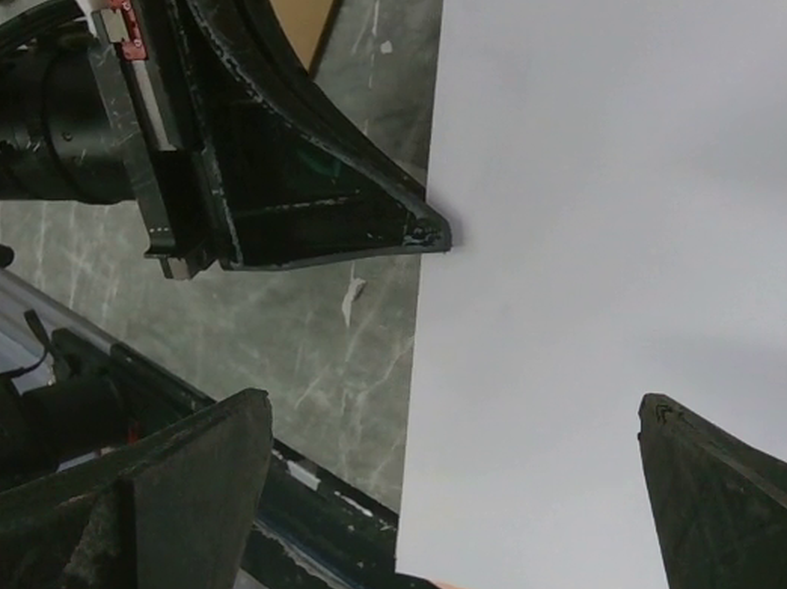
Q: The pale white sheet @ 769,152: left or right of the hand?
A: right
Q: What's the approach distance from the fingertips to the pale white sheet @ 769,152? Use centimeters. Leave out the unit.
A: 11.6
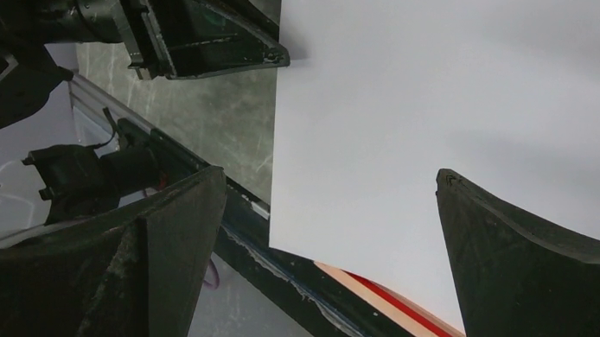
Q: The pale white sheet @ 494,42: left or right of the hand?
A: right
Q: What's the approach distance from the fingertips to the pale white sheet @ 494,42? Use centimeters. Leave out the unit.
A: 11.1
